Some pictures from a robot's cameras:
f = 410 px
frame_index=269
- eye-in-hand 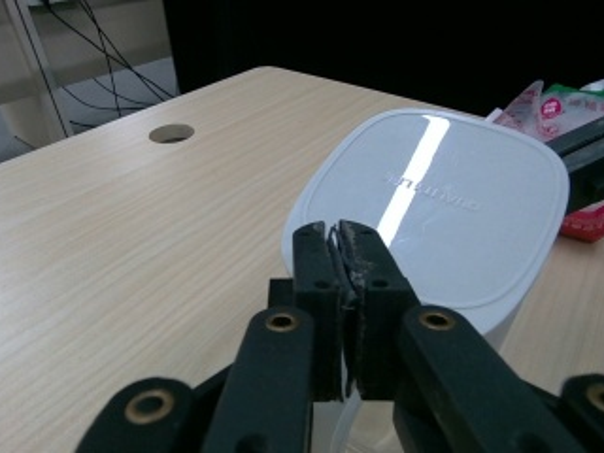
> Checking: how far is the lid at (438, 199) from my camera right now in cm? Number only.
13.2
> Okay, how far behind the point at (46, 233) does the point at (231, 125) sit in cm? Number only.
15.6
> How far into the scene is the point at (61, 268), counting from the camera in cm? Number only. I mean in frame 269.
28.0
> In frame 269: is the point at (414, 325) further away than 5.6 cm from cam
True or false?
True.
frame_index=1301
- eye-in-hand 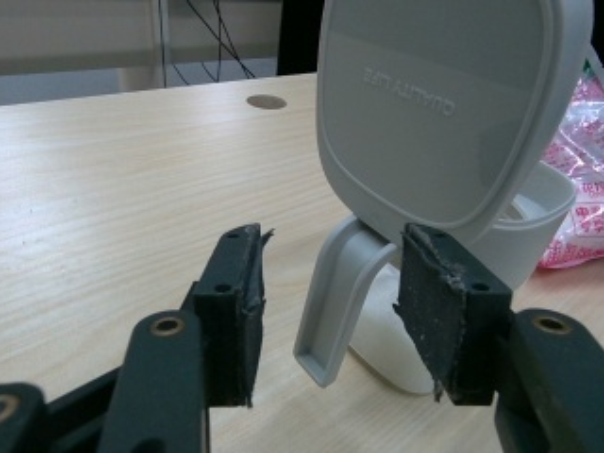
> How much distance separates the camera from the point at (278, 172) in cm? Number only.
35.7
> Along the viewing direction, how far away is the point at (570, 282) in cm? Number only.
28.5
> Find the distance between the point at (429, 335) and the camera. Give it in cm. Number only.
8.6
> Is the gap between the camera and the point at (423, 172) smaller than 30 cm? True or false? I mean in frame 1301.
True.
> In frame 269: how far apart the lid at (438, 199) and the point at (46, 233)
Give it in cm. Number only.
29.9
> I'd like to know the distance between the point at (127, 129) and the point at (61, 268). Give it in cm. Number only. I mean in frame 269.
22.9
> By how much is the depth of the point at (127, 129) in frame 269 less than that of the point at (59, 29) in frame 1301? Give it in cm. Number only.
88.3
